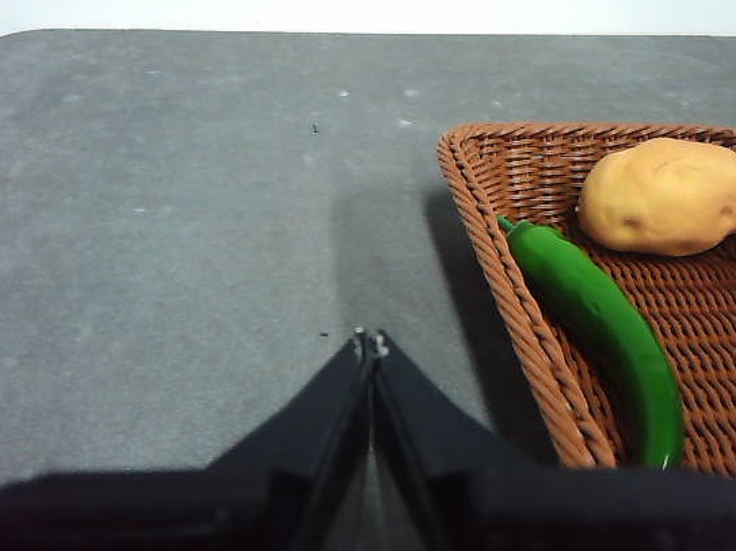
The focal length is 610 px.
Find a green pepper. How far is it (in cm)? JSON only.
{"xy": [598, 326], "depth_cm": 26.5}
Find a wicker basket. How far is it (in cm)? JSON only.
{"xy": [537, 349], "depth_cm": 21.1}
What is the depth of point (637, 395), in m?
0.241
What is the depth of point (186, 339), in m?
0.292
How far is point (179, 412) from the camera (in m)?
0.257
